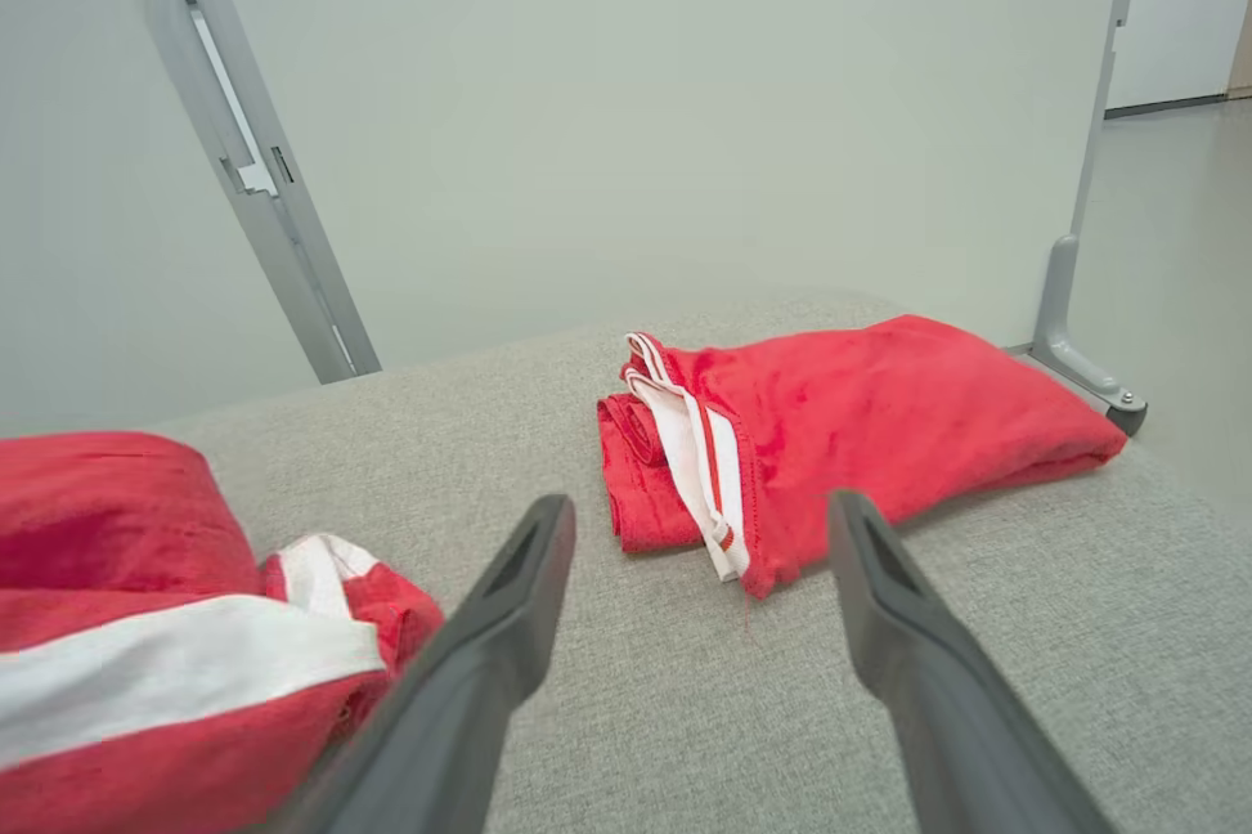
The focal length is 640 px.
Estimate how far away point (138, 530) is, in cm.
20.0
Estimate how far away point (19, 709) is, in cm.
13.9
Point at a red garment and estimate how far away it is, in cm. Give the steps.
Position in the image: (892, 409)
Edge pixels: (604, 472), (1124, 437)
Size in the image = √((1124 − 604)² + (472 − 437)²) = 521 px
Actual size ≈ 23.1 cm
Depth = focal length × actual size / size in the image = 640 × 23.1 / 521 = 28.4 cm
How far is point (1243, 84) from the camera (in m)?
3.085
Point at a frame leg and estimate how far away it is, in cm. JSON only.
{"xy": [1058, 355], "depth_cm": 99.9}
